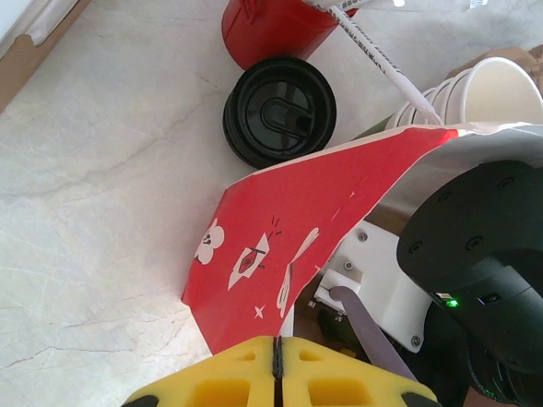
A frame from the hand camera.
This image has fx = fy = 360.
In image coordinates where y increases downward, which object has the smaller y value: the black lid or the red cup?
the red cup
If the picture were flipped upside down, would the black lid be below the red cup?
no
